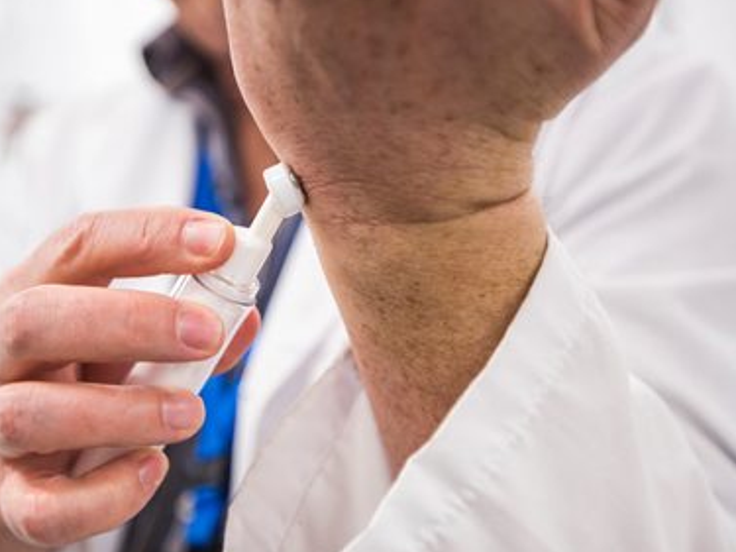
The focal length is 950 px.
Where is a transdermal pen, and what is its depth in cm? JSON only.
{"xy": [218, 297], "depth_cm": 32.7}
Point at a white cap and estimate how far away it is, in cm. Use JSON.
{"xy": [263, 226], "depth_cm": 32.2}
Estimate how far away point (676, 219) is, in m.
0.448
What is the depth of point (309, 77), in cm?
27.2
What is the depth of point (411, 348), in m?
0.327
